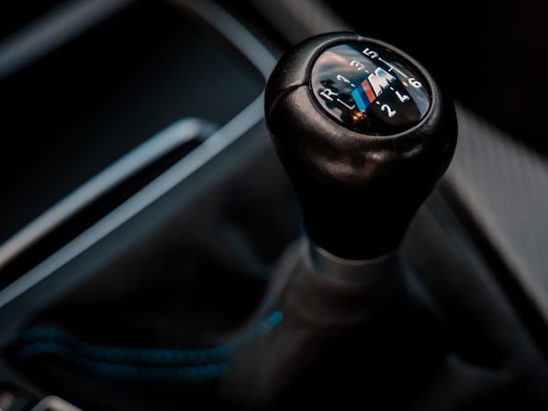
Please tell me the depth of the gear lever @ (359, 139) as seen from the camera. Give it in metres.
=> 0.312m.
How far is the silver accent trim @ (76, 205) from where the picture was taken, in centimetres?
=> 43.2cm.
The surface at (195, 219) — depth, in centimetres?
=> 41.9cm.
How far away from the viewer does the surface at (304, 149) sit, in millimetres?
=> 317mm.
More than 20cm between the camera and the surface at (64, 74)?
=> Yes.
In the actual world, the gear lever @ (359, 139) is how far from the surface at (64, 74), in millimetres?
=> 203mm.
